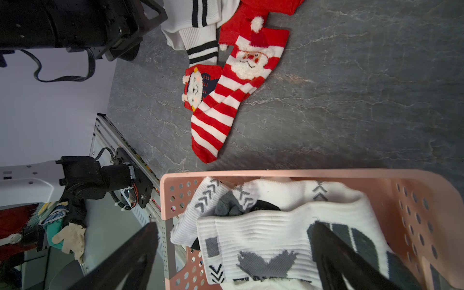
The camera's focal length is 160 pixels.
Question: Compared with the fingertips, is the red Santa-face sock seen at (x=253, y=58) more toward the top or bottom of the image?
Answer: top

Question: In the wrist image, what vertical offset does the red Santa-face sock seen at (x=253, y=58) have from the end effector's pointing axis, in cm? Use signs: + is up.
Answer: +8.2

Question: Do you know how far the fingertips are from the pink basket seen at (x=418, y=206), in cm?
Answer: 14.0

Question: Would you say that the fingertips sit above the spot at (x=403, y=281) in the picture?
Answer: yes

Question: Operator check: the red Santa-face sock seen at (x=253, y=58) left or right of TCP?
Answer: right

